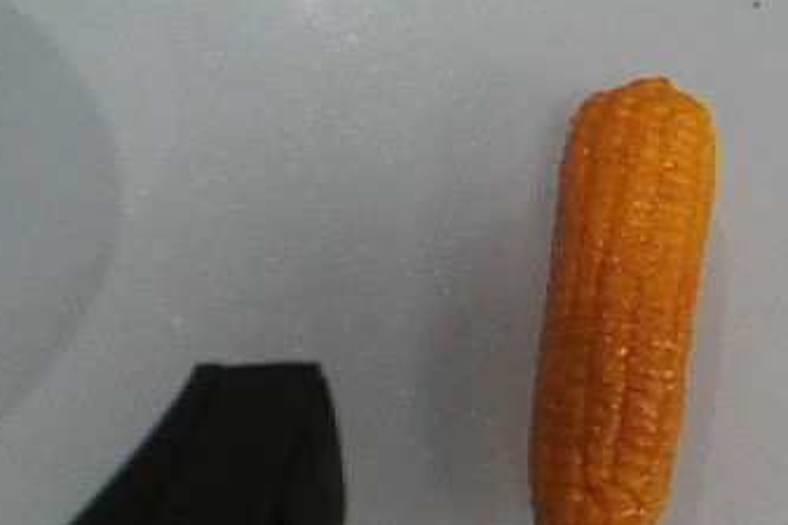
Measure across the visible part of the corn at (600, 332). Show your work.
Actual size ~ 3.7 cm
Edge pixels: (545, 326), (687, 343)
Apparent size = sqrt((687 - 545)**2 + (343 - 326)**2) = 143 px
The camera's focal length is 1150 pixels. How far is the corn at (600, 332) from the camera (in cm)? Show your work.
Distance = focal length * actual size / apparent size = 1150 * 3.7 / 143 = 29.8 cm
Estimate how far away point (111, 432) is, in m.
0.317
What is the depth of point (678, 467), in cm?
32.4
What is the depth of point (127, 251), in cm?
33.7
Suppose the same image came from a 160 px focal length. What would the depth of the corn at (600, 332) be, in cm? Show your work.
Distance = focal length * actual size / apparent size = 160 * 3.7 / 143 = 4.1 cm
